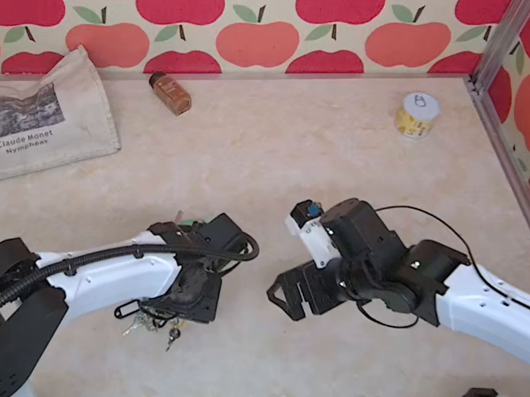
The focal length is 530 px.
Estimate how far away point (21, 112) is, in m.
1.066
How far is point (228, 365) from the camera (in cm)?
83.5
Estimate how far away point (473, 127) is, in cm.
115.6
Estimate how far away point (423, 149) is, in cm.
110.7
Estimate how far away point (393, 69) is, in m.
1.260
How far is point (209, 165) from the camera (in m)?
1.088
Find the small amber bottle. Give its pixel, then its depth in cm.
(169, 90), 116.2 cm
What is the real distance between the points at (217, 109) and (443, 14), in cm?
52.8
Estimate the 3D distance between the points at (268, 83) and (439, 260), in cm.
69.9
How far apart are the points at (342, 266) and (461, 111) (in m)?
0.647
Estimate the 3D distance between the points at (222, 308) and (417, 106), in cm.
58.1
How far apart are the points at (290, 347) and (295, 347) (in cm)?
0.8
